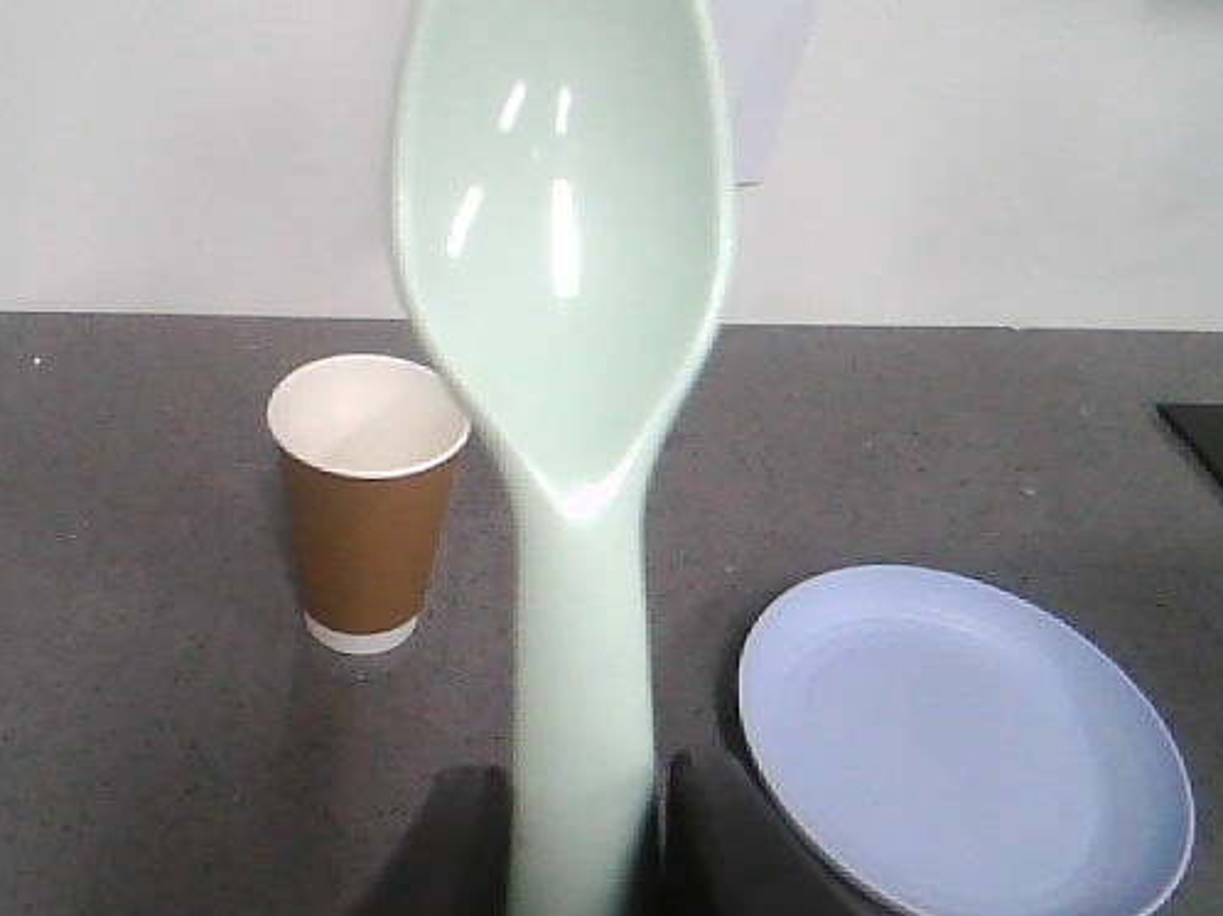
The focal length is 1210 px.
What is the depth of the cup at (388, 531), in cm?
60.1
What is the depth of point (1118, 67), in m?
0.805
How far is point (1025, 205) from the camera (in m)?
0.868
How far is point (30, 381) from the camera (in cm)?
72.3
